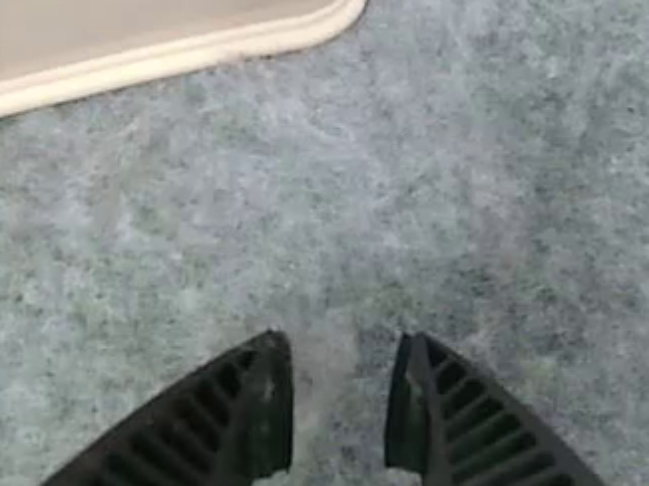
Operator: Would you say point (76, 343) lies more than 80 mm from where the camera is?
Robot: Yes
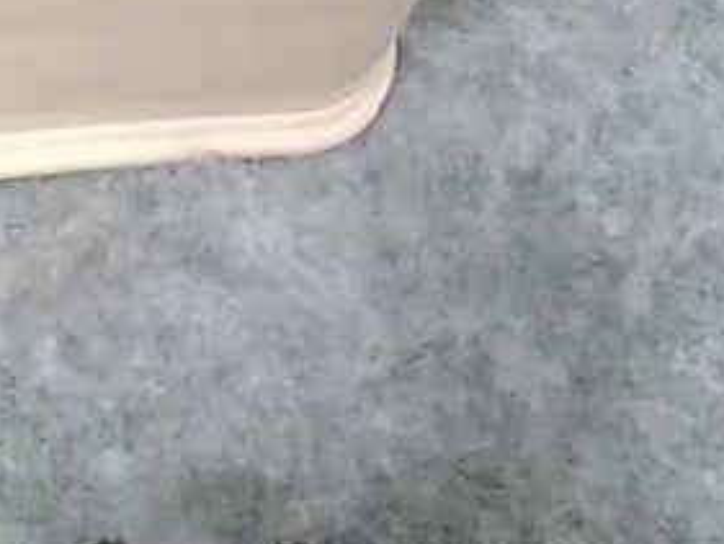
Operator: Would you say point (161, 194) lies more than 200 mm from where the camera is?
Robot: No
